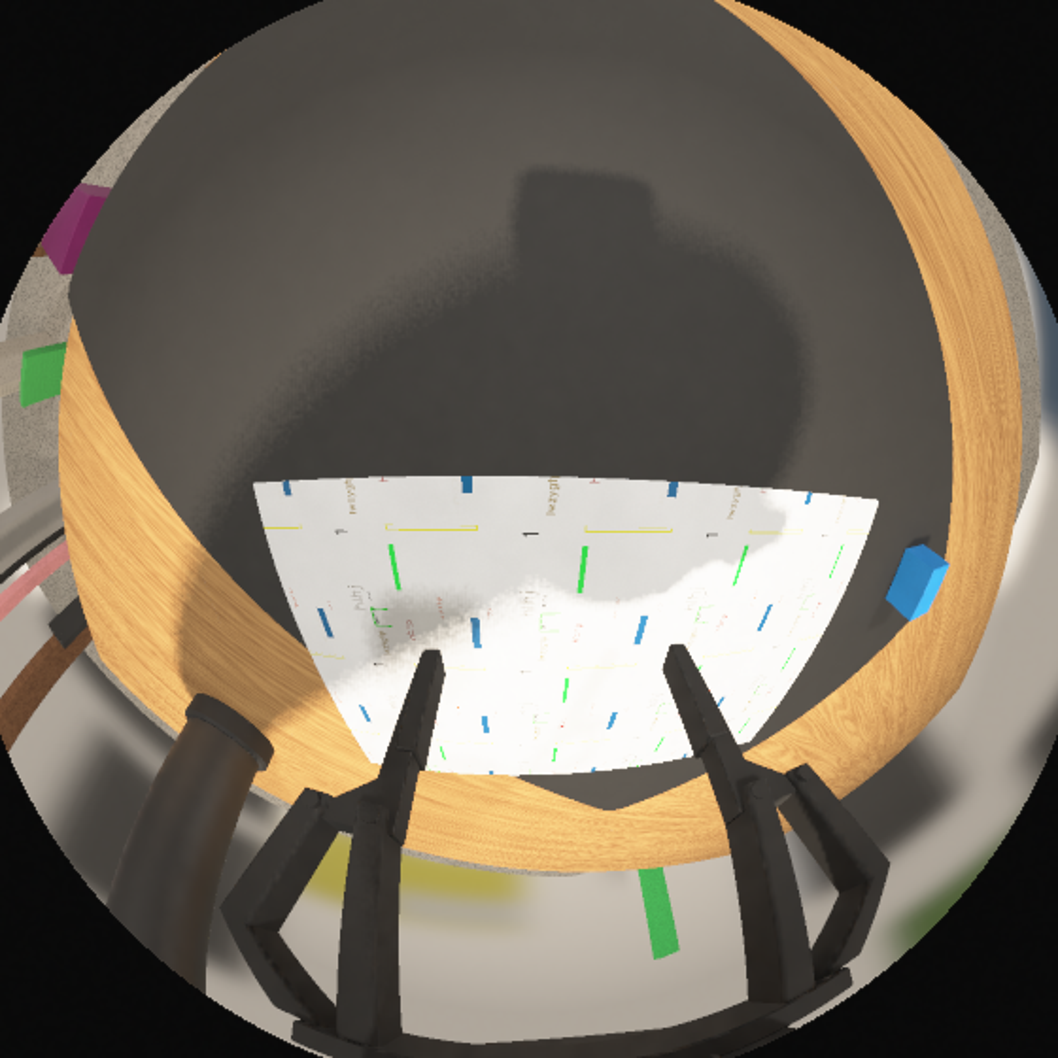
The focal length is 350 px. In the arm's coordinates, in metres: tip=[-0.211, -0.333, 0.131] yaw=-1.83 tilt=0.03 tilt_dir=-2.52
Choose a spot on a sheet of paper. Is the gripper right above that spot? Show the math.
Sheet of paper: at (558, 605)
Spot straight below the gripper: (549, 601)
Gap right in the image ~ 0.004 m
Gap up in the image ~ -0.002 m
Image right, in the arm's axes = (cos(yaw), sin(yaw)) = (cos(-1.83), sin(-1.83)) = (-0.256, -0.967)
Image up, in the arm's axes = (-sin(yaw), cos(yaw)) = (0.967, -0.256)
Move = gap right * image right + gap up * image up = 0.004 * (-0.256, -0.967) + (-0.002) * (0.967, -0.256) = (-0.003, -0.003) m
Target = tip + move = (-0.211, -0.333) + (-0.003, -0.003) = (-0.214, -0.336) m
Distance to move = sqrt((-0.003)**2 + (-0.003)**2) = 0.004 m
Lined up (within 0.02 m)? 0.004 < 0.02, so yes
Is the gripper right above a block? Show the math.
Block: at (915, 580)
Spot straight below the gripper: (549, 601)
Gap right in the image ~ 0.242 m
Gap up in the image ~ 0.001 m
Image right, in the arm's axes = (cos(yaw), sin(yaw)) = (cos(-1.83), sin(-1.83)) = (-0.256, -0.967)
Image up, in the arm's axes = (-sin(yaw), cos(yaw)) = (0.967, -0.256)
Move = gap right * image right + gap up * image up = 0.242 * (-0.256, -0.967) + 0.001 * (0.967, -0.256) = (-0.061, -0.234) m
Target = tip + move = (-0.211, -0.333) + (-0.061, -0.234) = (-0.272, -0.567) m
Distance to move = sqrt((-0.061)**2 + (-0.234)**2) = 0.242 m
Lined up (within 0.02 m)? 0.242 >= 0.02, so no
